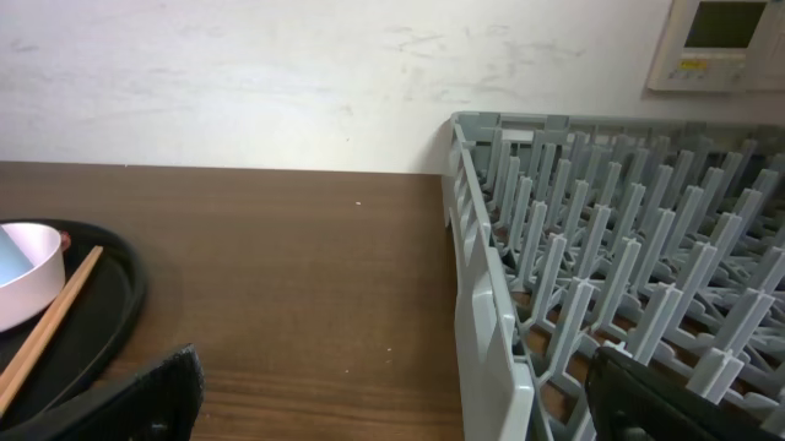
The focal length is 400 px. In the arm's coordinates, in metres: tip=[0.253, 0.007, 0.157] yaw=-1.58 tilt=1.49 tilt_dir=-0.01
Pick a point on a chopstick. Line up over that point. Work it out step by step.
Chopstick: at (28, 354)
Going straight down, the gripper lands: below the picture
Error right in the picture ≈ -0.258 m
Error up in the picture ≈ 0.134 m
Picture right, in the arm's axes = (cos(yaw), sin(yaw)) = (cos(-1.58), sin(-1.58)) = (-0.009, -1.000)
Picture up, in the arm's axes = (-sin(yaw), cos(yaw)) = (1.000, -0.009)
Move = error right * picture right + error up * picture up = -0.258 * (-0.009, -1.000) + 0.134 * (1.000, -0.009) = (0.136, 0.257) m
Goal = tip + move = (0.253, 0.007) + (0.136, 0.257) = (0.389, 0.264) m
Distance to move = sqrt(0.136^2 + 0.257^2) = 0.291 m
Lined up already (within 0.02 m)? 0.291 >= 0.02, so no
